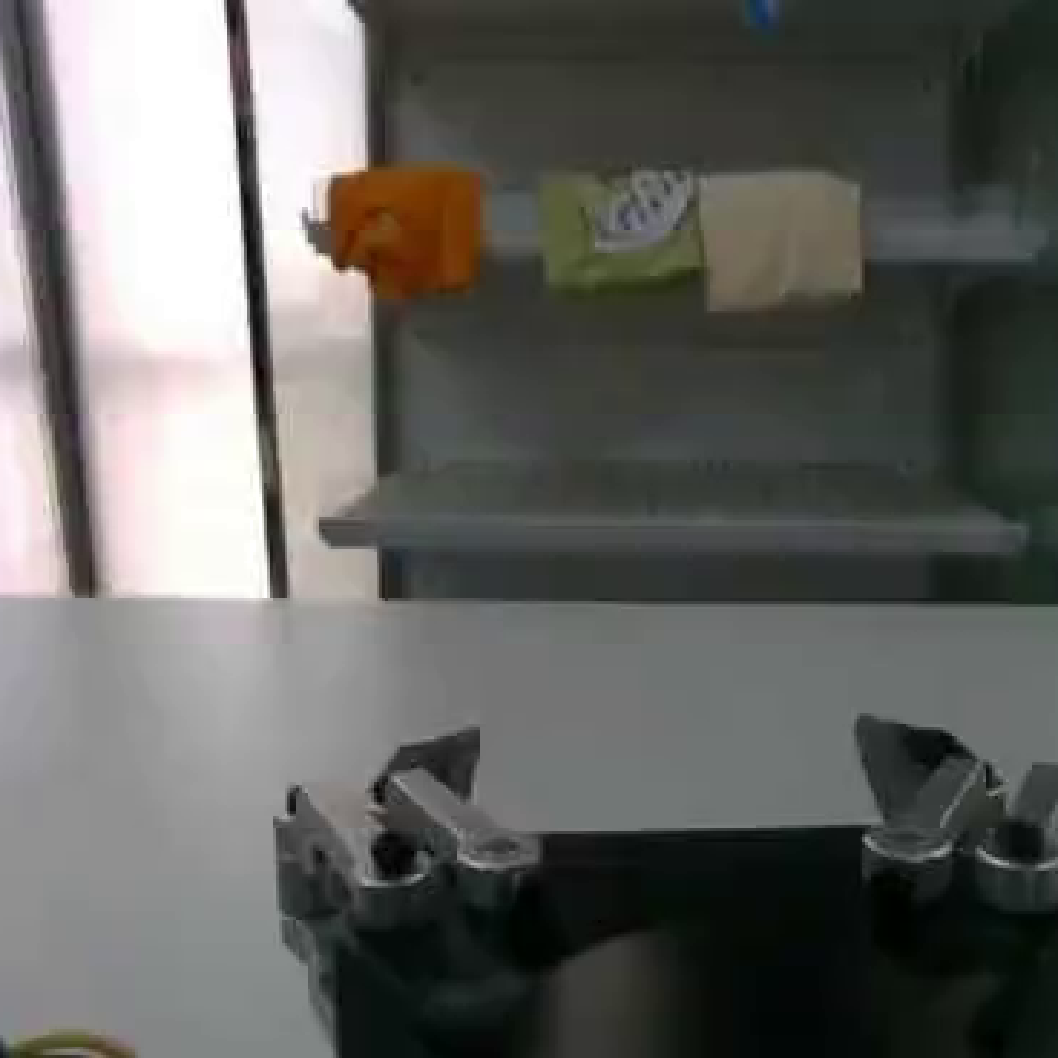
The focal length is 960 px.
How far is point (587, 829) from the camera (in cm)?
37.6
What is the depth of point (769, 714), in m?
0.49
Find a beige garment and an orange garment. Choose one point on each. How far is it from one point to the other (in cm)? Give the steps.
Beige garment: at (777, 219), depth ~ 112.7 cm
Orange garment: at (401, 208), depth ~ 111.6 cm
Offset in the image plane ~ 44.4 cm
Depth offset = 112.7 - 111.6 = 1.1 cm
Straight-line distance = sqrt(offset in the image plane**2 + depth offset**2) = sqrt(44.4**2 + 1.1**2) = 44.4 cm
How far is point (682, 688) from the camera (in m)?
0.52
